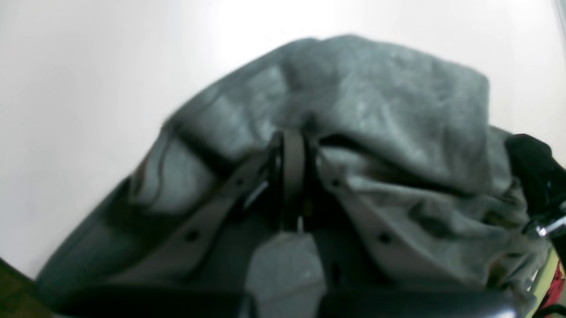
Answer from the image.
Query: Depth reading at the table seen at 89,66? Reply in plain English.
Result: Somewhere near 9.3 cm.
Query: For this image, determine the depth of pixel 150,67. Reply in plain English.
Result: The camera is 10.4 cm from pixel 150,67.
Query: Is distance camera to pixel 501,114 smaller than 20 cm? True or false?
Result: False.
Query: Check if pixel 55,166 is closer to camera than pixel 361,238. True or false?
Result: False.
